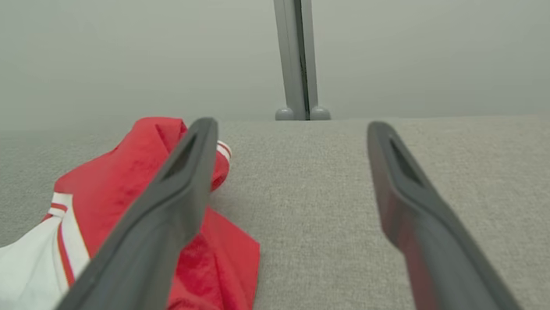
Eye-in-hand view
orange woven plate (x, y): not found
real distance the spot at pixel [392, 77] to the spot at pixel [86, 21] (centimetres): 59
